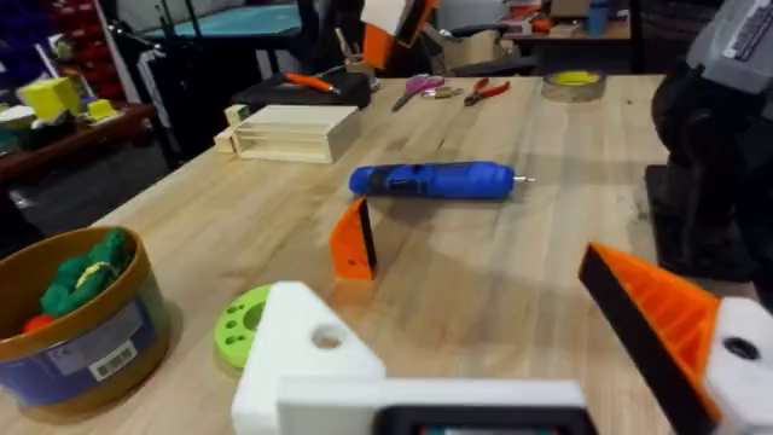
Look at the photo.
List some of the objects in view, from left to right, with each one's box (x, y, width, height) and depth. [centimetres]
- brown cardboard tub: [0, 227, 169, 195]; 31.4 cm
- yellow box: [21, 77, 62, 44]; 135.6 cm
- green cloth: [40, 228, 92, 89]; 37.2 cm
- yellow box: [88, 99, 29, 22]; 142.7 cm
- green plastic disc: [215, 285, 56, 84]; 37.9 cm
- black case: [232, 71, 139, 41]; 81.9 cm
- wooden box: [233, 105, 127, 58]; 69.3 cm
- orange pen: [285, 72, 56, 22]; 83.9 cm
- blue electric screwdriver: [349, 162, 185, 37]; 51.5 cm
- purple-handled scissors: [393, 74, 51, 38]; 93.3 cm
- red-handled pliers: [464, 79, 46, 27]; 85.6 cm
- tape roll: [541, 70, 65, 33]; 74.8 cm

